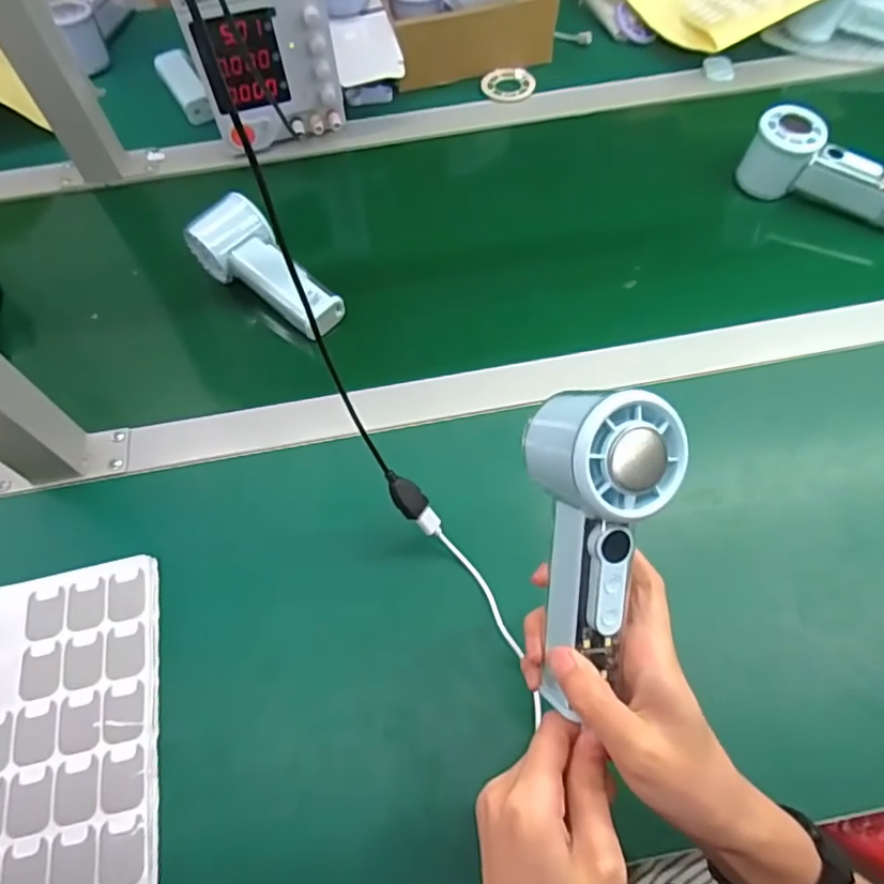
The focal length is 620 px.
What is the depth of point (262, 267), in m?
0.505
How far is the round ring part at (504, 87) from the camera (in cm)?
67.9
